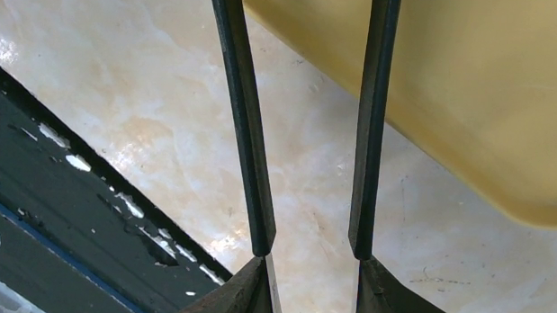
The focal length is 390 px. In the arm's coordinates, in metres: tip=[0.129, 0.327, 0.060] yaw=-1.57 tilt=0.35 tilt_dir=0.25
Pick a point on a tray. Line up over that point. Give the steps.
Tray: at (547, 96)
Where the gripper would land: (327, 197)
Offset right in the picture ≈ 0.083 m
Offset up in the picture ≈ 0.056 m
Picture right, in the arm's axes = (cos(yaw), sin(yaw)) = (cos(-1.57), sin(-1.57)) = (0.001, -1.000)
Picture up, in the arm's axes = (-sin(yaw), cos(yaw)) = (1.000, 0.001)
Move = offset right × picture right + offset up × picture up = 0.083 × (0.001, -1.000) + 0.056 × (1.000, 0.001) = (0.056, -0.083) m
Goal = tip + move = (0.129, 0.327) + (0.056, -0.083) = (0.185, 0.244) m
Distance to move = √(0.056² + (-0.083)²) = 0.100 m
Lined up before moving (within 0.02 m)? 0.100 ≥ 0.02, so no
